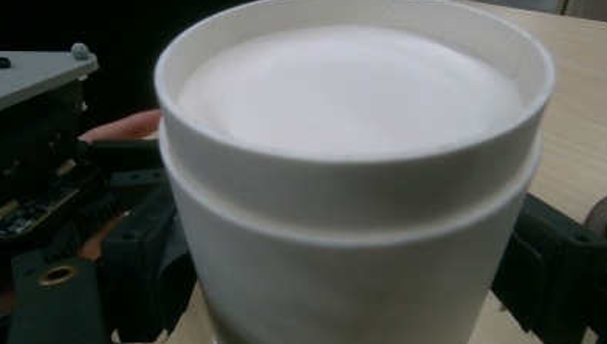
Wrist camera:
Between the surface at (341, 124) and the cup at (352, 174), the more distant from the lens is the surface at (341, 124).
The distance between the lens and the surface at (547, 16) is 0.44 m.
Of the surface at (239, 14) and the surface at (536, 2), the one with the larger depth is the surface at (536, 2).
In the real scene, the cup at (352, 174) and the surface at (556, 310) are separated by 0.06 m, point to point.
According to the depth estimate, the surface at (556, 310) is 0.07 m from the camera.
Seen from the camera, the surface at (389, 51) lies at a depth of 0.08 m.
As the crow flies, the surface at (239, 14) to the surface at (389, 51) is 0.04 m.
